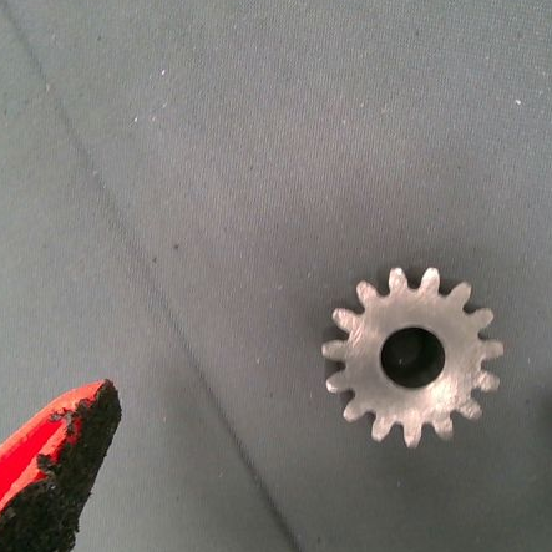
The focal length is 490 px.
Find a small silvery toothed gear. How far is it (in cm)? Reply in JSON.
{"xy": [413, 353], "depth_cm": 12.5}
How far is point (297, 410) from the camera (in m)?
0.134
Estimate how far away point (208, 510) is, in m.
0.136
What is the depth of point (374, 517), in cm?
13.6
